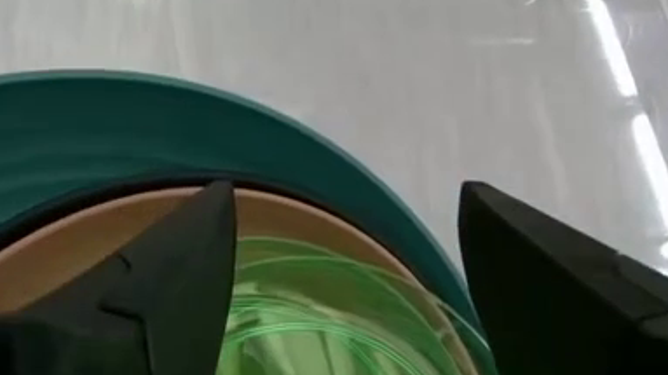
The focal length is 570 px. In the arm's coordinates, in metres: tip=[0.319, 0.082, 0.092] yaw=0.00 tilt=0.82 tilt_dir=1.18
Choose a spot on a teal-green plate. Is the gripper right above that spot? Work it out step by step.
Teal-green plate: at (4, 140)
Going straight down, the gripper lands at: (215, 279)
Error right in the image ~ -0.071 m
Error up in the image ~ 0.030 m
Image right, in the arm's axes = (cos(yaw), sin(yaw)) = (cos(0.00), sin(0.00)) = (1.000, 0.000)
Image up, in the arm's axes = (-sin(yaw), cos(yaw)) = (0.000, 1.000)
Move = error right * image right + error up * image up = -0.071 * (1.000, 0.000) + 0.030 * (0.000, 1.000) = (-0.071, 0.030) m
New position = tip + move = (0.319, 0.082) + (-0.071, 0.030) = (0.248, 0.112) m
Distance to move = sqrt((-0.071)**2 + 0.030**2) = 0.077 m
Lined up (within 0.02 m)? 0.077 >= 0.02, so no
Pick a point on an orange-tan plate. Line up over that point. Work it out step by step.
Orange-tan plate: at (318, 224)
Going straight down, the gripper lands at: (215, 279)
Error right in the image ~ 0.023 m
Error up in the image ~ 0.015 m
Image right, in the arm's axes = (cos(yaw), sin(yaw)) = (cos(0.00), sin(0.00)) = (1.000, 0.000)
Image up, in the arm's axes = (-sin(yaw), cos(yaw)) = (0.000, 1.000)
Move = error right * image right + error up * image up = 0.023 * (1.000, 0.000) + 0.015 * (0.000, 1.000) = (0.023, 0.015) m
New position = tip + move = (0.319, 0.082) + (0.023, 0.015) = (0.342, 0.097) m
Distance to move = sqrt(0.023**2 + 0.015**2) = 0.027 m
Lined up before the move (within 0.02 m)? 0.027 >= 0.02, so no
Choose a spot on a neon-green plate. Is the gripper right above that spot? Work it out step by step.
Neon-green plate: at (318, 330)
Going straight down, the gripper lands at: (215, 279)
Error right in the image ~ 0.028 m
Error up in the image ~ -0.017 m
Image right, in the arm's axes = (cos(yaw), sin(yaw)) = (cos(0.00), sin(0.00)) = (1.000, 0.000)
Image up, in the arm's axes = (-sin(yaw), cos(yaw)) = (0.000, 1.000)
Move = error right * image right + error up * image up = 0.028 * (1.000, 0.000) + (-0.017) * (0.000, 1.000) = (0.028, -0.017) m
New position = tip + move = (0.319, 0.082) + (0.028, -0.017) = (0.347, 0.065) m
Distance to move = sqrt(0.028**2 + (-0.017)**2) = 0.033 m
Lined up (within 0.02 m)? 0.033 >= 0.02, so no
